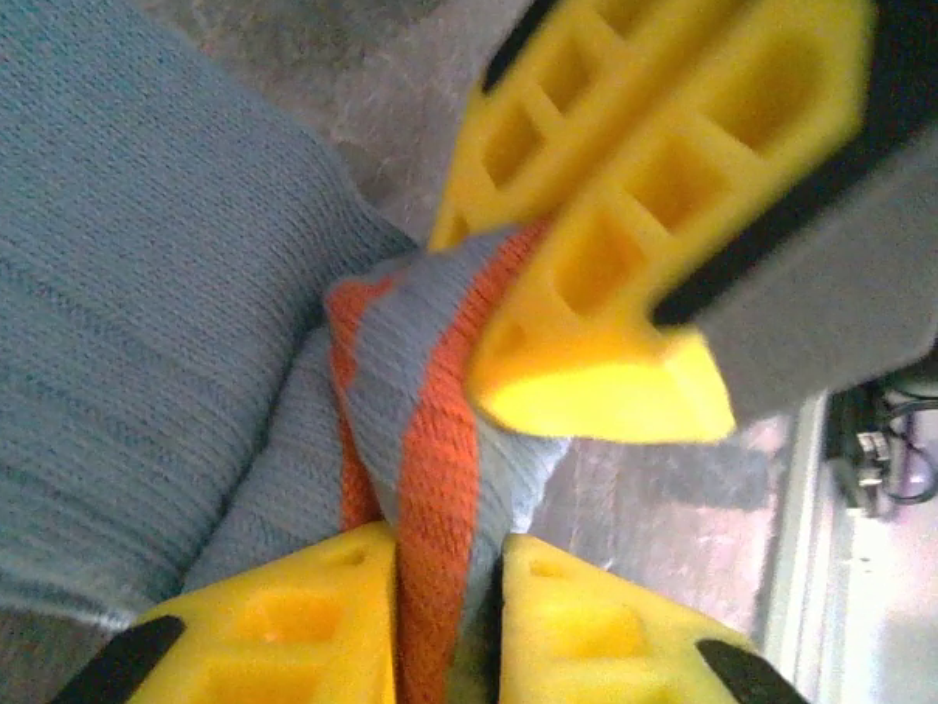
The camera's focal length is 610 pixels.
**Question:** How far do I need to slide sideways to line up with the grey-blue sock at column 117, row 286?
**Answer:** The horizontal offset in the image from the tool tip to the grey-blue sock at column 117, row 286 is 4.7 centimeters to the left.

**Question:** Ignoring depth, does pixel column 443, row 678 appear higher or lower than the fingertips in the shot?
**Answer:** In the shot, pixel column 443, row 678 appears lower than the fingertips.

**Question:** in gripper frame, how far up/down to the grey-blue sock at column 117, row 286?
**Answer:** The up/down offset of the grey-blue sock at column 117, row 286 from the tool axis, in the end effector's frame, is 4.2 centimeters up.

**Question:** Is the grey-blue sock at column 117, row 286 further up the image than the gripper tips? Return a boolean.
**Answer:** True.

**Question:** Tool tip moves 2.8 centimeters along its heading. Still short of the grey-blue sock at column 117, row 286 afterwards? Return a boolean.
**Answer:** false

